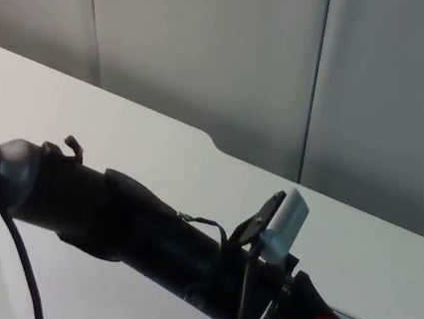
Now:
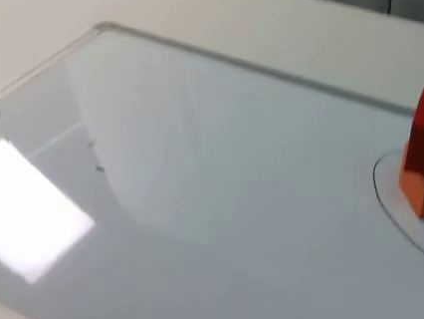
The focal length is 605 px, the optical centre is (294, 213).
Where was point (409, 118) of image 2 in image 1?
hidden
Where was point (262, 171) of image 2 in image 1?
out of view
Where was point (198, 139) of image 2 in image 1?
out of view
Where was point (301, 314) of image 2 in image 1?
out of view
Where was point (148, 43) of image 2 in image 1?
hidden
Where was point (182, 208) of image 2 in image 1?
out of view
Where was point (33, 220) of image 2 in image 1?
out of view
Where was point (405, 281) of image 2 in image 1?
out of view
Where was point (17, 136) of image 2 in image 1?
out of view
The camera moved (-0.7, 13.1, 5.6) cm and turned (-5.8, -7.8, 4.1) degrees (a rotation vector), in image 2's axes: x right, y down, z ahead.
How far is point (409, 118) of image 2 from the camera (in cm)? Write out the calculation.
Match in image 1: hidden, so can't triangulate
Depth ~ 62.5 cm
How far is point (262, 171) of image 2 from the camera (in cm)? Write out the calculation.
Match in image 1: out of view, so can't triangulate
Depth ~ 56.7 cm
